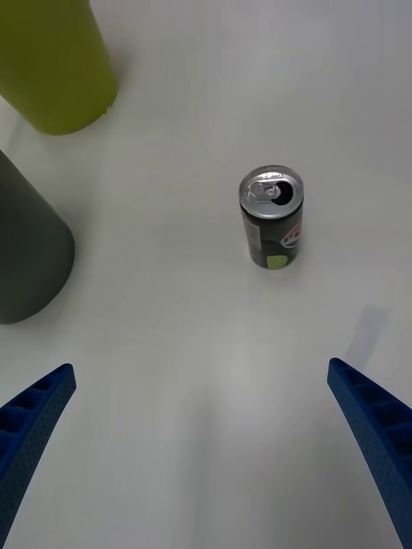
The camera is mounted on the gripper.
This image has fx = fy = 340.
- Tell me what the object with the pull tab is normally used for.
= Holding a drink
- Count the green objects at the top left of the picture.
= One
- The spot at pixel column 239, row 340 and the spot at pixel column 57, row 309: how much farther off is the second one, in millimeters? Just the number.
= 58
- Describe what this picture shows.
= A small black and silver drink can stands on a pale surface between two blue gripper fingers, with a green object and a dark grey object partly visible at the left.
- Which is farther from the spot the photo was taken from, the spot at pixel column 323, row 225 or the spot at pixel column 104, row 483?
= spot at pixel column 323, row 225
